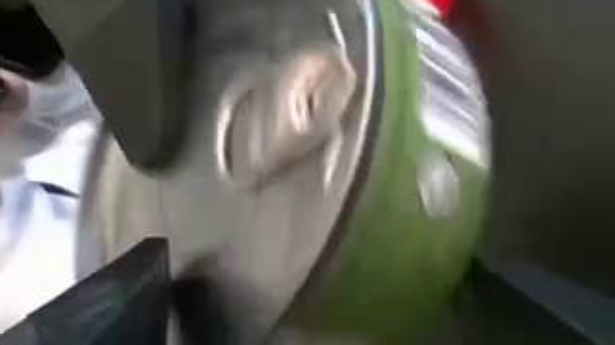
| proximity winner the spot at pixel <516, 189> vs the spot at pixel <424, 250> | spot at pixel <424, 250> |
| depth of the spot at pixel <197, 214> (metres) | 0.112 |
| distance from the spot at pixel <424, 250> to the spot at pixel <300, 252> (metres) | 0.019 |
